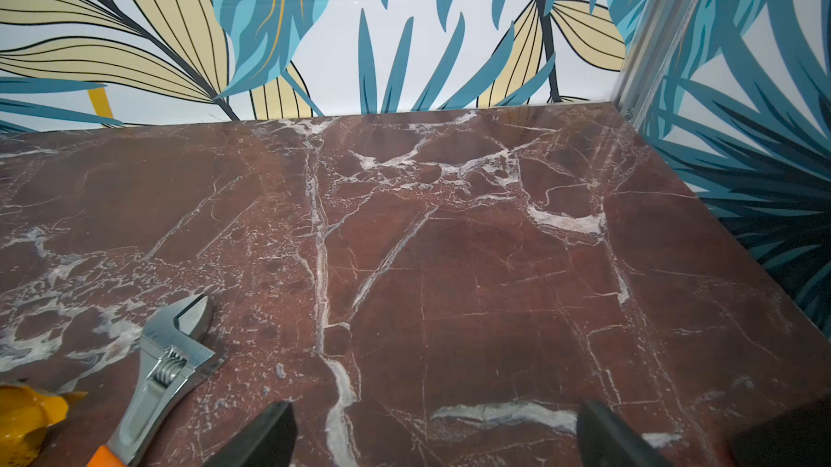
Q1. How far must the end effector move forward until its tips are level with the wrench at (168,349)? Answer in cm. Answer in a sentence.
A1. The forward distance from the fingertips along the gripper's pointing direction to the wrench at (168,349) is 7.4 cm.

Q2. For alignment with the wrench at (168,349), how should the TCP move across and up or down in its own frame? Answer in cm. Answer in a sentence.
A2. The sideways and vertical offset from the gripper's axis to the wrench at (168,349) is 15.9 cm left and 5.0 cm down.

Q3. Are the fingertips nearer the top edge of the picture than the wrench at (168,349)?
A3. No.

